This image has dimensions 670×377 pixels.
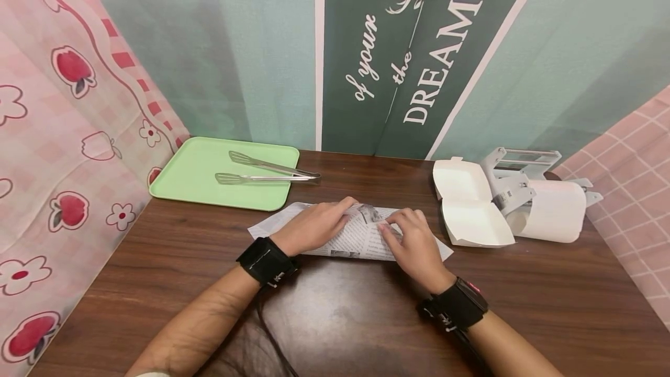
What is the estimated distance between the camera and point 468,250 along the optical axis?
1.622 ft

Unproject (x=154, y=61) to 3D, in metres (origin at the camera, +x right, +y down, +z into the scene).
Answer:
(-0.337, -0.272, 0.464)

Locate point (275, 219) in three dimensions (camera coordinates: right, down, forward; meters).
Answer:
(-0.117, 0.072, 0.520)

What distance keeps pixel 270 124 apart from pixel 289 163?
11.7 centimetres

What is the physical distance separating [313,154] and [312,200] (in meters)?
0.168

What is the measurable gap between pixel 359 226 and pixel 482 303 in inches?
8.54

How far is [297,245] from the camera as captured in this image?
0.357 metres

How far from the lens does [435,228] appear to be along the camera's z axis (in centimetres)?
52.6

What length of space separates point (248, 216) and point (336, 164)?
10.42 inches

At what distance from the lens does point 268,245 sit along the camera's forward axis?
356 mm

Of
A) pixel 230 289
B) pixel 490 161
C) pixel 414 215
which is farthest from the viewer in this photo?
pixel 490 161

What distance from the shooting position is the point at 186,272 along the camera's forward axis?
0.441 metres

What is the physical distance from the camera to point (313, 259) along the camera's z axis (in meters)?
0.466

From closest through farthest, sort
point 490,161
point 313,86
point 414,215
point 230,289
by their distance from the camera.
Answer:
point 230,289 < point 414,215 < point 313,86 < point 490,161

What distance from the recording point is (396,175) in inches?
25.04

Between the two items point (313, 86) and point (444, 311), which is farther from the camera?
point (313, 86)

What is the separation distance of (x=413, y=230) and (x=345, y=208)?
11.4cm

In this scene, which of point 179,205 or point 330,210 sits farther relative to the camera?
point 179,205

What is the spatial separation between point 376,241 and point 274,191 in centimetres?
26.2

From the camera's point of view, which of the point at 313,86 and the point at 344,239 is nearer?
the point at 344,239

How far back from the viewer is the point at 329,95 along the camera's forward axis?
0.526m

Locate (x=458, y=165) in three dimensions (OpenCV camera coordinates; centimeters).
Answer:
(31.7, -6.5, 59.3)

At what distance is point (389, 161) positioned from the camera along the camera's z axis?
675 millimetres
